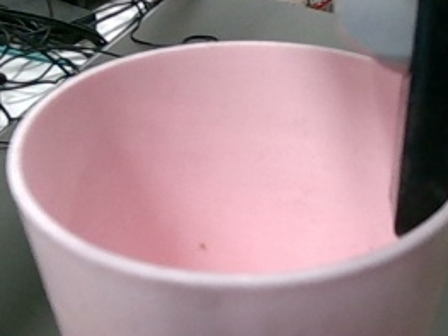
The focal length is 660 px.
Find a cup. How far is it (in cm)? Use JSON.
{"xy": [244, 294], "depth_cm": 7.8}
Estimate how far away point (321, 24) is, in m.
1.236
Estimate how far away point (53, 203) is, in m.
0.114
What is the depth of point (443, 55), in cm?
10.5
